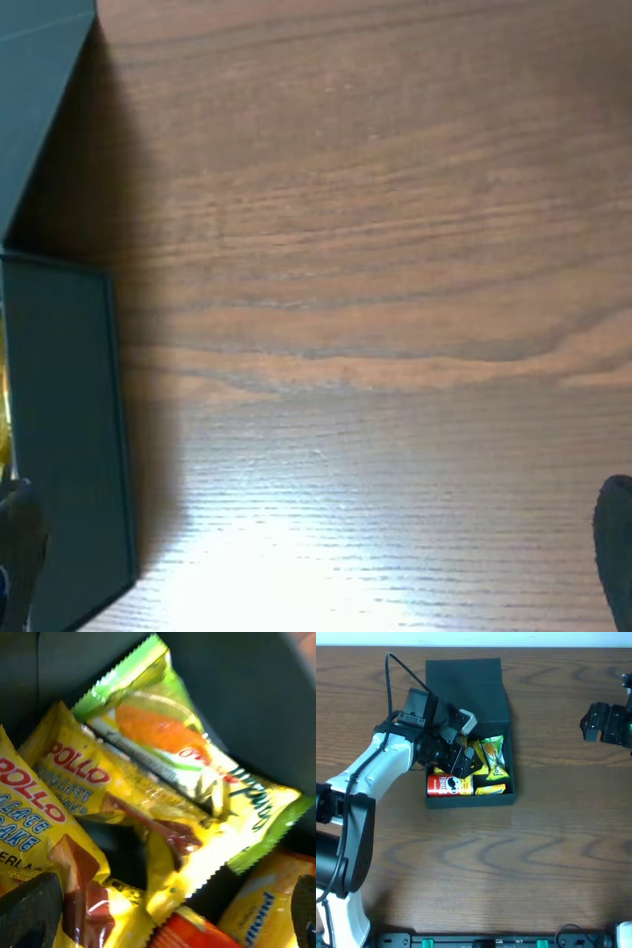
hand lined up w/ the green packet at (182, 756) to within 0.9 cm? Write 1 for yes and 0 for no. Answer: 0
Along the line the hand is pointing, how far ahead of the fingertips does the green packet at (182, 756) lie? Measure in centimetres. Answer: 6.0 cm
